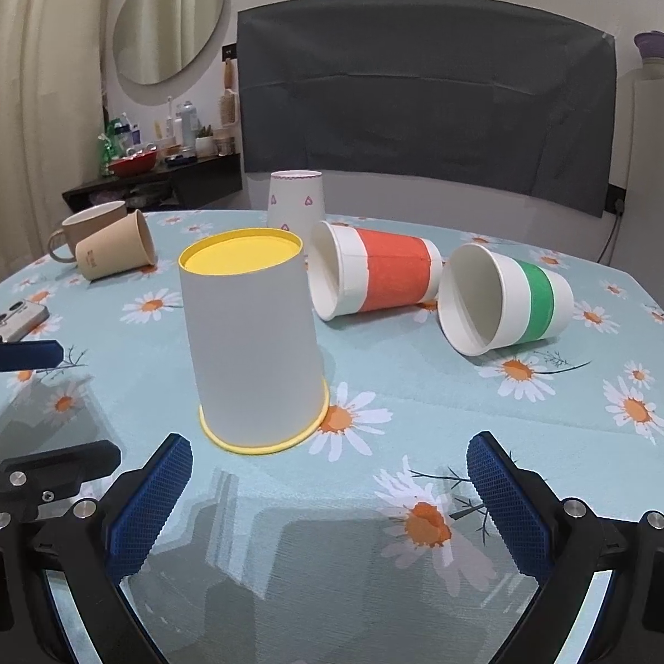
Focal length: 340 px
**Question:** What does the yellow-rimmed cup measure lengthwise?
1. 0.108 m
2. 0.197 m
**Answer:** 1

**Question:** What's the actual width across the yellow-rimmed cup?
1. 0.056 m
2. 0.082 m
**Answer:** 1

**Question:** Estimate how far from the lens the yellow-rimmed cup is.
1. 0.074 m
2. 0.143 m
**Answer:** 2

